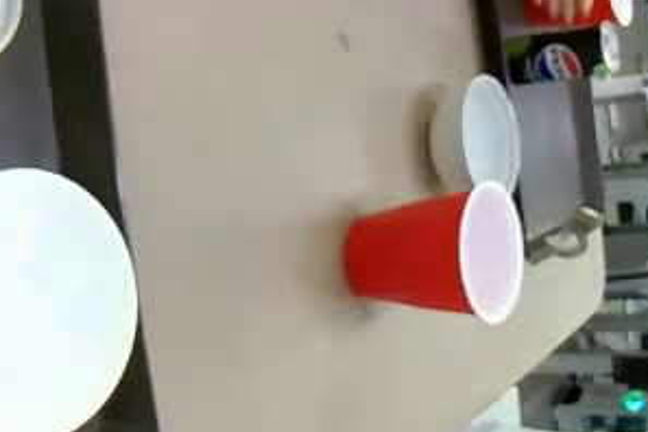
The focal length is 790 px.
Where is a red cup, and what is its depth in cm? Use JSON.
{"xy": [450, 252], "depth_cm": 52.4}
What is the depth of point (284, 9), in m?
0.56
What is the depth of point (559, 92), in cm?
94.2
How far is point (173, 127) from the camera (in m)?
0.48
